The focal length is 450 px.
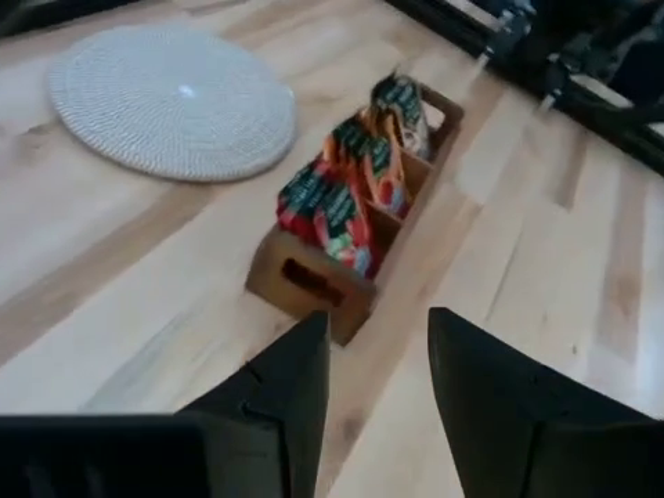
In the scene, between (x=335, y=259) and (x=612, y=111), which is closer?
(x=335, y=259)

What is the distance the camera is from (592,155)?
1.899 feet

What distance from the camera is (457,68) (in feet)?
1.96

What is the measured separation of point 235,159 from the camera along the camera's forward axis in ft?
1.17

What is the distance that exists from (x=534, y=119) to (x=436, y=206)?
27.6 cm

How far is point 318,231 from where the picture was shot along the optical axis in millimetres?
263

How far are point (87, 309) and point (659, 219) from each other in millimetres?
612

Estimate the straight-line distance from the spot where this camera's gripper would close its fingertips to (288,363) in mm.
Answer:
39

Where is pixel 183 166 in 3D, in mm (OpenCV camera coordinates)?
(-110, -61, 334)

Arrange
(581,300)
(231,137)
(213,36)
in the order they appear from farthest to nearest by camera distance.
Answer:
(213,36) → (581,300) → (231,137)

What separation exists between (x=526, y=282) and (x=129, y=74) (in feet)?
1.25

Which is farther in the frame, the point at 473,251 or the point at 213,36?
the point at 213,36

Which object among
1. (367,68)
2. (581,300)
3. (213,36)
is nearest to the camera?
(581,300)

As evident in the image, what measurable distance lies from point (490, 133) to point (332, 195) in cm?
32.3

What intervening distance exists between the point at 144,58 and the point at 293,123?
13.9 centimetres

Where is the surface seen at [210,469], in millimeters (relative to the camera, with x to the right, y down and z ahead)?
(-10, 18, 36)

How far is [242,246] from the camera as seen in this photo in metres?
0.32

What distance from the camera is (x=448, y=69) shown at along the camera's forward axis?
0.59 metres

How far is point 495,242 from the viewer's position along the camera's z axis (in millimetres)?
407

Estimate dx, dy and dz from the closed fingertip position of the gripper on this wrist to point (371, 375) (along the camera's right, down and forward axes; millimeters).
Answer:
(13, 62, 180)

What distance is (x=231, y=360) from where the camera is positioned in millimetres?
266

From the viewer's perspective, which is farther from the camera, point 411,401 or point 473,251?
point 473,251

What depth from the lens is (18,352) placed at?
233 millimetres

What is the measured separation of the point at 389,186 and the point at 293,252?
0.365ft

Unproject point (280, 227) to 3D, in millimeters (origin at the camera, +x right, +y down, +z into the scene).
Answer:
(-30, -12, 258)

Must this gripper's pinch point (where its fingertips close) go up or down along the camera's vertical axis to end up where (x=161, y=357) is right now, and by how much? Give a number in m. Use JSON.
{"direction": "down", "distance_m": 0.041}

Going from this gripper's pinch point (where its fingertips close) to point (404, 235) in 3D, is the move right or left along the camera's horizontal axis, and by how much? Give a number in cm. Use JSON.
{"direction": "right", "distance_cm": 3.8}
